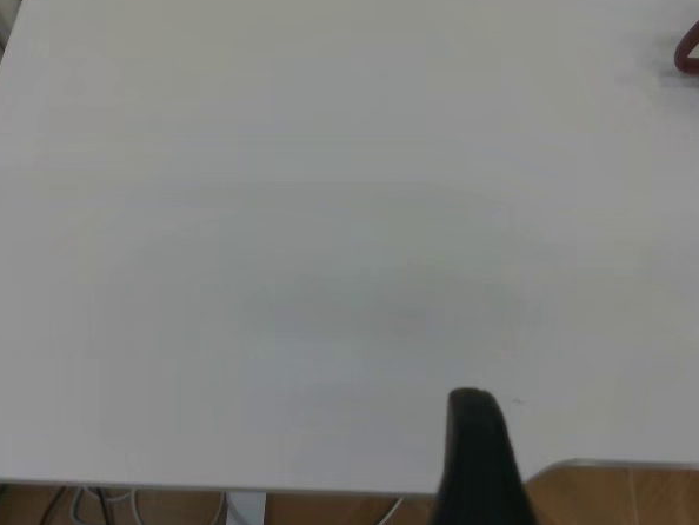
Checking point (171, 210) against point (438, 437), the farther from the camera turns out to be point (171, 210).
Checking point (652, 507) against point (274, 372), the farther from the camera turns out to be point (652, 507).
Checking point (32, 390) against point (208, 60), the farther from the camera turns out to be point (208, 60).
